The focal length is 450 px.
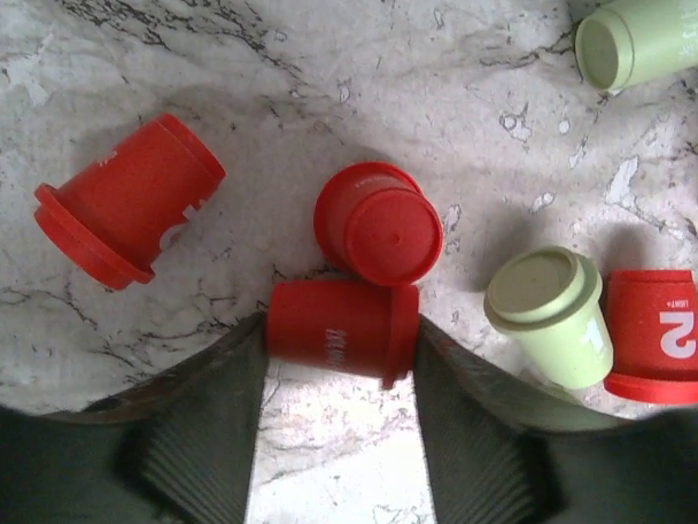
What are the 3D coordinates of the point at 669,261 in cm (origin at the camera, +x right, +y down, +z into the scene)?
(12.4, 0.0, 17.4)

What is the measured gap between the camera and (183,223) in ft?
0.41

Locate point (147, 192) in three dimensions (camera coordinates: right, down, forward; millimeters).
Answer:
(-51, -18, 113)

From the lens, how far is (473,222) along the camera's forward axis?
0.519 feet

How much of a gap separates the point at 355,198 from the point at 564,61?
0.320 ft

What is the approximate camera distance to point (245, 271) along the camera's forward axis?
148 millimetres

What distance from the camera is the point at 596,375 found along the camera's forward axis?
149 mm

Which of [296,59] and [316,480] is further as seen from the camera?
[316,480]

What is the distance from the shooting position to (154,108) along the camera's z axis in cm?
13.5

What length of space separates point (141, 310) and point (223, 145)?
59 mm

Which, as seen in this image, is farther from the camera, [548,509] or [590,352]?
[590,352]

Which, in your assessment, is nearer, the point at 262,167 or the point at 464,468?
the point at 464,468

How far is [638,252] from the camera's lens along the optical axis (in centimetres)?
17.1

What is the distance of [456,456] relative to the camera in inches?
2.93

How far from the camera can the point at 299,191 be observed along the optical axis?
0.479ft

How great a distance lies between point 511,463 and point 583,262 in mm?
104

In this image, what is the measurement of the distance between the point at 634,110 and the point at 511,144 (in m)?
0.05
